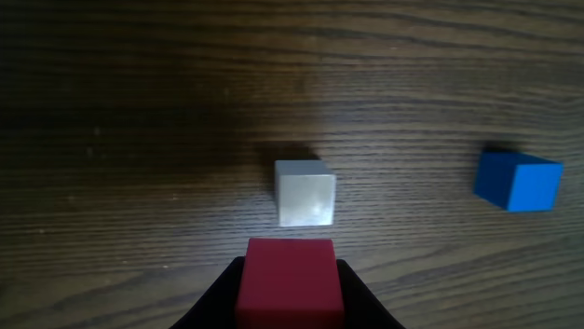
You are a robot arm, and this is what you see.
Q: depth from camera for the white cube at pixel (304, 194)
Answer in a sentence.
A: The white cube at pixel (304, 194) has a depth from the camera of 142 millimeters.
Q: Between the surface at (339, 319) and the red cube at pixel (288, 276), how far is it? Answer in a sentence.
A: From the red cube at pixel (288, 276) to the surface at (339, 319) it is 16 millimeters.
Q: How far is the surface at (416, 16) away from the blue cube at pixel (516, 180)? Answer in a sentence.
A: distance from the surface at (416, 16) to the blue cube at pixel (516, 180) is roughly 97 millimeters
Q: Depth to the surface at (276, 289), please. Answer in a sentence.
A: The surface at (276, 289) appears at a camera distance of 76 millimeters.
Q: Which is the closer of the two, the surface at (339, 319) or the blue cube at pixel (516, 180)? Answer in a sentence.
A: Of the two, the surface at (339, 319) and the blue cube at pixel (516, 180), the one nearest the camera is the surface at (339, 319).
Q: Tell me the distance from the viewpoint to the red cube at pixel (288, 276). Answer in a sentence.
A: The distance between the camera and the red cube at pixel (288, 276) comes out to 80 millimeters.
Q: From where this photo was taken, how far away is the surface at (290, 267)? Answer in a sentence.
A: The distance between the lens and the surface at (290, 267) is 83 millimeters.
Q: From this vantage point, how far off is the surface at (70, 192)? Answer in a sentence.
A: From the viewpoint of this photo, the surface at (70, 192) is 150 millimeters away.
